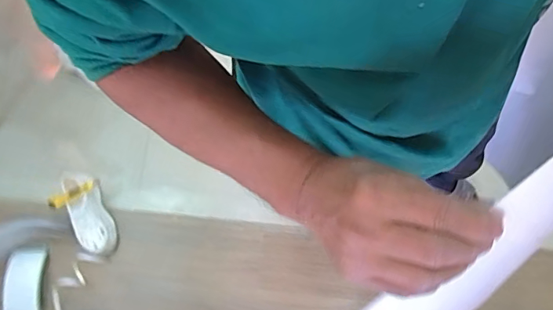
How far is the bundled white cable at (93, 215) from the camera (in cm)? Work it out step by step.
Opposite edges: (74, 175), (105, 256)
Actual size ≈ 26.7 cm
Apparent size = √((105 - 74)² + (256 - 175)²) = 87 px
Focal length ≈ 440 px
Distance from the camera = focal length · actual size / apparent size = 440 · 26.7 / 87 = 135.0 cm
